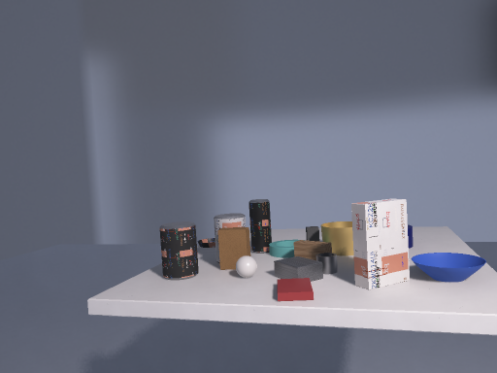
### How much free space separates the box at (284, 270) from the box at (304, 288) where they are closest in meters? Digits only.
0.006

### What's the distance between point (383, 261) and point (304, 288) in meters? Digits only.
0.150

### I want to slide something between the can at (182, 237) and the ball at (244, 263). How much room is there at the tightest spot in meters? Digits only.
0.087

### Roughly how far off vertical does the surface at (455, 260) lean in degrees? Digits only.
45

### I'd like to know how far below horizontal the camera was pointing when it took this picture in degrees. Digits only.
3

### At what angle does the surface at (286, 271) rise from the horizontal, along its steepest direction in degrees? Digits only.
90

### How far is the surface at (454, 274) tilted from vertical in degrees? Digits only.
46

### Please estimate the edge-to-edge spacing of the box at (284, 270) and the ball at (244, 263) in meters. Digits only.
0.035

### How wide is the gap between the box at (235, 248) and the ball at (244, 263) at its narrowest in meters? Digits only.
0.040

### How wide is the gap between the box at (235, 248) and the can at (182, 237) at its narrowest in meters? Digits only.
0.050

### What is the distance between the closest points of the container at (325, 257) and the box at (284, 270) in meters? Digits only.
0.020

